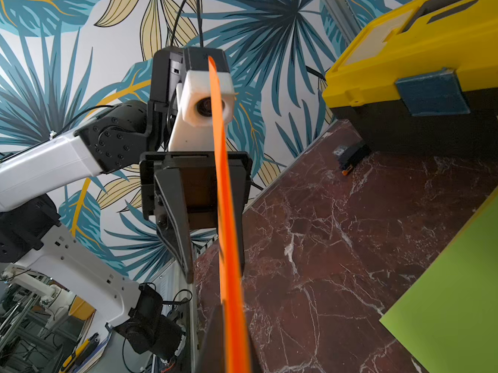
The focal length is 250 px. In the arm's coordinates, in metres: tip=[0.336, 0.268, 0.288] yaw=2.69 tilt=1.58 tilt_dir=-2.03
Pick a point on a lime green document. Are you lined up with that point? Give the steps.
Lime green document: at (491, 319)
Spot straight below the gripper: below the picture
Error right in the picture ≈ 0.111 m
Error up in the picture ≈ 0.098 m
Picture right, in the arm's axes = (cos(yaw), sin(yaw)) = (cos(2.69), sin(2.69)) = (-0.900, 0.436)
Picture up, in the arm's axes = (-sin(yaw), cos(yaw)) = (-0.436, -0.900)
Move = error right * picture right + error up * picture up = 0.111 * (-0.900, 0.436) + 0.098 * (-0.436, -0.900) = (-0.143, -0.040) m
New position = tip + move = (0.336, 0.268) + (-0.143, -0.040) = (0.193, 0.228) m
Length of the move = sqrt((-0.143)^2 + (-0.040)^2) = 0.148 m
Lined up (within 0.02 m)? 0.148 >= 0.02, so no
